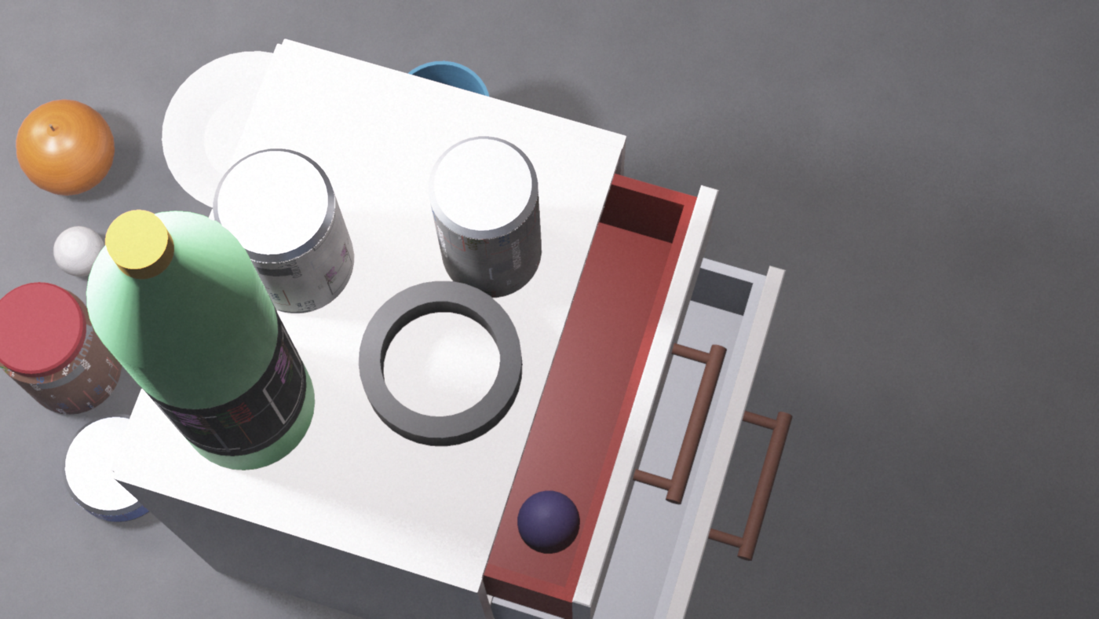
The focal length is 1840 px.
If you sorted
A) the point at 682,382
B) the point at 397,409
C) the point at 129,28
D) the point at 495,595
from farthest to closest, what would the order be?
the point at 129,28
the point at 682,382
the point at 495,595
the point at 397,409

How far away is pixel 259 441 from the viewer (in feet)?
3.660

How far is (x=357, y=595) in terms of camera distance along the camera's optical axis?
1356 millimetres

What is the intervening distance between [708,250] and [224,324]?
71.1cm

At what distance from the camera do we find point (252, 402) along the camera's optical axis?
1048mm

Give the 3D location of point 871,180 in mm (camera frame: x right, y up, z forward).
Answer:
(281, 112, 1604)

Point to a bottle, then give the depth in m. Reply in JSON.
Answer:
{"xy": [201, 336], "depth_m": 0.940}

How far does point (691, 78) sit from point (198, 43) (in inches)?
17.43

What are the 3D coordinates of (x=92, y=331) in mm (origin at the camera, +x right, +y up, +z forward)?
(-363, -18, 1464)

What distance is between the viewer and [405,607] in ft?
4.387

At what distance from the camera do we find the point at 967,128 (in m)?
1.617

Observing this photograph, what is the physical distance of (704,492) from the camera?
129.1 cm

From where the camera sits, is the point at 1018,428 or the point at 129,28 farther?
the point at 129,28

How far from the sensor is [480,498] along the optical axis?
1164 mm

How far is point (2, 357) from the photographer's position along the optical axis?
143.8cm

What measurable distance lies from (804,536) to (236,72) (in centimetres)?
63.7

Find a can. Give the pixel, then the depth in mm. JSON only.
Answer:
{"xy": [287, 227], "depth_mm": 1103}

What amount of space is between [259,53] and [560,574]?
23.98 inches

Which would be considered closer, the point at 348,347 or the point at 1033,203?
the point at 348,347
